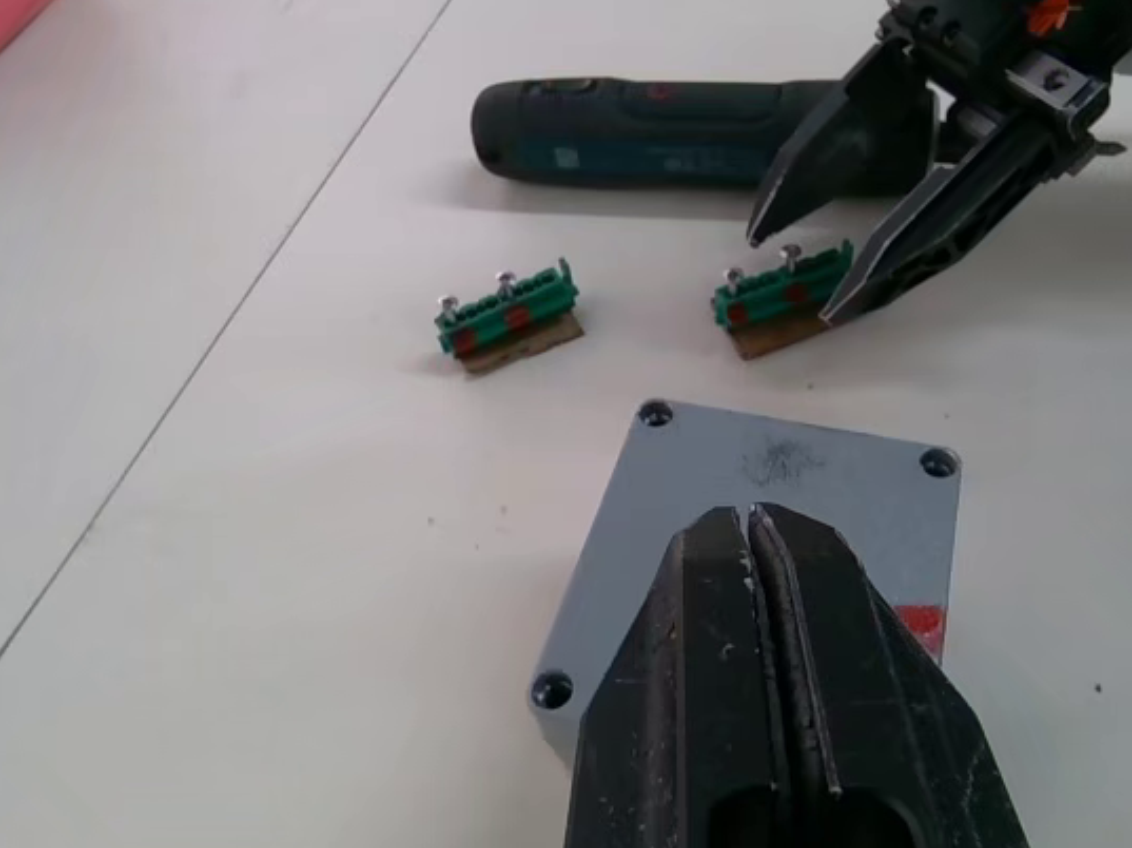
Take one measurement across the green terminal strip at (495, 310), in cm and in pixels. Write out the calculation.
Actual size ≈ 4.7 cm
Opposite edges: (438, 334), (570, 279)
Apparent size = √((570 - 438)² + (334 - 279)²) = 143 px
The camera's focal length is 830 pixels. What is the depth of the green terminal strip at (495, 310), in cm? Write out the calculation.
Depth = focal length · actual size / apparent size = 830 · 4.7 / 143 = 27.3 cm
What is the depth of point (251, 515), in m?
0.257
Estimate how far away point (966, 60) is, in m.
0.233
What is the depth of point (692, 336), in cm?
28.0
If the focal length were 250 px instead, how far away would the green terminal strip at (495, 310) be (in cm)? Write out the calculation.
Depth = focal length · actual size / apparent size = 250 · 4.7 / 143 = 8.2 cm
